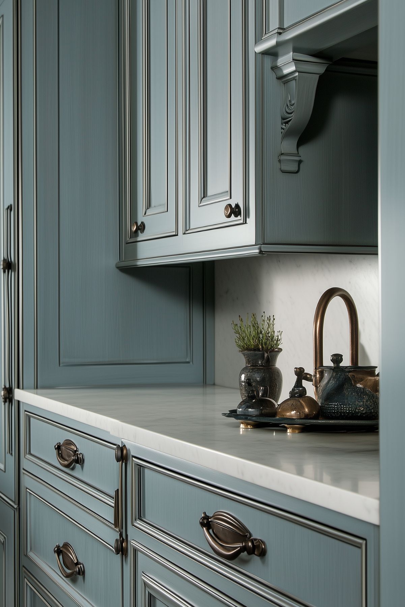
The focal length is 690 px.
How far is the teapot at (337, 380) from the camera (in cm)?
134.3
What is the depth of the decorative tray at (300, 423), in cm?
131.9
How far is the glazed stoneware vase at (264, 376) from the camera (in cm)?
161.9
